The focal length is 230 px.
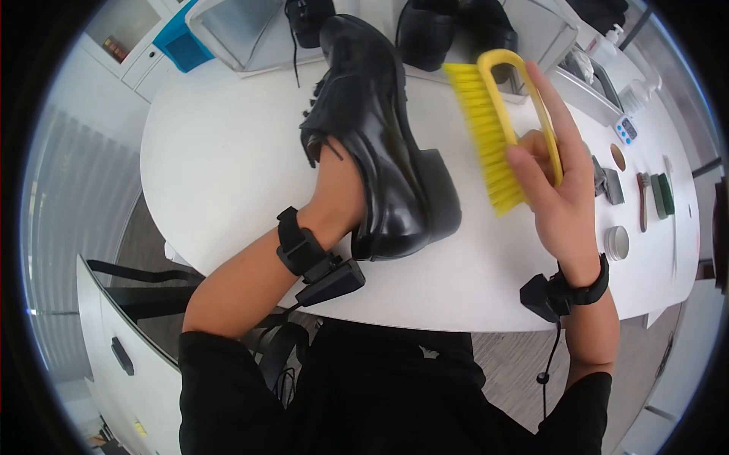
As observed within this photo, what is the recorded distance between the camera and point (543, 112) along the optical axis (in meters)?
0.123

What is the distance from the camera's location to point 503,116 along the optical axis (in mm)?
147

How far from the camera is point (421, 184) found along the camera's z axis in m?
0.191

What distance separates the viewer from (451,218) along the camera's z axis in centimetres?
20.2

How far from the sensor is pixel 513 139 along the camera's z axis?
15.2cm

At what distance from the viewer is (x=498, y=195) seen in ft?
0.574

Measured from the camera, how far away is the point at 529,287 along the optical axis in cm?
18.8

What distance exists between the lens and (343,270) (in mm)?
216
